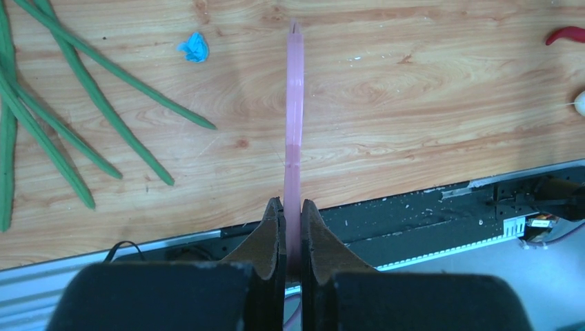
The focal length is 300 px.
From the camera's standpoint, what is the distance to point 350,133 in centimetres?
43.7

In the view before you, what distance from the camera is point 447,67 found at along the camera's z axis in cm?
44.6

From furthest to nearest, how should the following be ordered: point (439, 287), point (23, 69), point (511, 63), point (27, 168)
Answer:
1. point (511, 63)
2. point (27, 168)
3. point (23, 69)
4. point (439, 287)

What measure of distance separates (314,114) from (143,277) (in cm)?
39.8

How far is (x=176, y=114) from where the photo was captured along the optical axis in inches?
14.94

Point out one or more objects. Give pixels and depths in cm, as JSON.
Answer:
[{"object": "brush", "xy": [294, 124], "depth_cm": 16.5}]

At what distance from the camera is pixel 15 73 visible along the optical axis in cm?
33.0

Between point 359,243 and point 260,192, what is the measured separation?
0.593 feet

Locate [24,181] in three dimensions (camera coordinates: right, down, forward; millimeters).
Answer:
(-333, 15, 359)

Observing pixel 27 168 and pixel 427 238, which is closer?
pixel 27 168

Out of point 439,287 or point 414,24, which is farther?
point 414,24

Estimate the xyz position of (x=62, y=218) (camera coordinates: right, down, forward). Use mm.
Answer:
(-302, 64, 378)

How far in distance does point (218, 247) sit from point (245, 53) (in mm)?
268

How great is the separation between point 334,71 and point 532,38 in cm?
33.4

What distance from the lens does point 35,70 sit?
0.336 m

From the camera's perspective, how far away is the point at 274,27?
381 millimetres

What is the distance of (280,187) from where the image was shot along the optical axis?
43.2cm

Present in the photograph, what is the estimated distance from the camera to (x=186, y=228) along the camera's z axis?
0.417 m
